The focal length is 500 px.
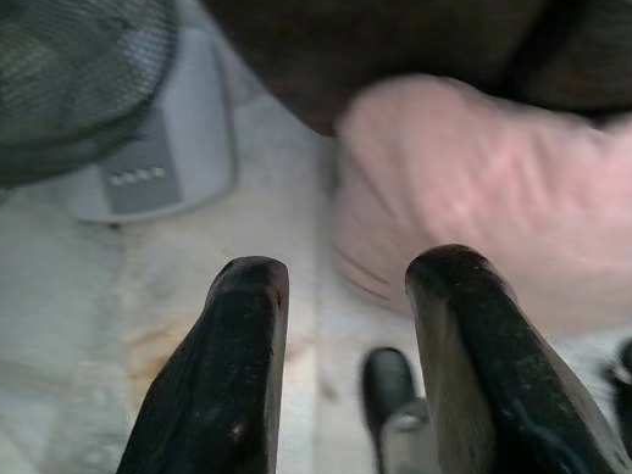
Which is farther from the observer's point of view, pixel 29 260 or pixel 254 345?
pixel 29 260

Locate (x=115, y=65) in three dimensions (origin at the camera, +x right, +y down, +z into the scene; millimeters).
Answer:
(-139, -120, 347)

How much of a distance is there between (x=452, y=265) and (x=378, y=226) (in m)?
0.322

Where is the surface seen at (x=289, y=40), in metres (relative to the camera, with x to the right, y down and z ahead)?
(-0.017, -0.132, 0.335)

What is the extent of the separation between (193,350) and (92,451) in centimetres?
69.2

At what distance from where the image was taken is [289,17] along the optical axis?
0.300 m

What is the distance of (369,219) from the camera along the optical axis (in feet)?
1.363

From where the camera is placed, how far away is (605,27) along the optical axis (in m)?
0.281

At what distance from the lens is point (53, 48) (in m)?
0.315

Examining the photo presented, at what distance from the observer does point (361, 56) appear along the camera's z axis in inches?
13.28

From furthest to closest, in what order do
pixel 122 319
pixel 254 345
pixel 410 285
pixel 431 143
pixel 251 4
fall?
1. pixel 122 319
2. pixel 431 143
3. pixel 251 4
4. pixel 410 285
5. pixel 254 345

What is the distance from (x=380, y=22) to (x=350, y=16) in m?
0.018

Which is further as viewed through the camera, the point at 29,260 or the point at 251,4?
the point at 29,260

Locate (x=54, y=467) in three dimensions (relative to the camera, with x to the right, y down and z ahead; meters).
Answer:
(-0.342, 0.302, 0.644)

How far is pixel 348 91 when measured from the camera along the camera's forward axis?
1.276ft

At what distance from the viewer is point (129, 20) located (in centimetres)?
32.3

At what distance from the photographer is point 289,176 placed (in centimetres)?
66.6

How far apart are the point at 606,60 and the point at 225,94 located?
47.3 cm

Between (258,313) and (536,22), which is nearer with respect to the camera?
(258,313)

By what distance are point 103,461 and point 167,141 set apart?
1.380 ft

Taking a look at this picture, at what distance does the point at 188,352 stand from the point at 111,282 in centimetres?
66.1

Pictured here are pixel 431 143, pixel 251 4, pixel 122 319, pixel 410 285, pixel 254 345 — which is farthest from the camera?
pixel 122 319

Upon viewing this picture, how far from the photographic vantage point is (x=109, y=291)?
0.670m
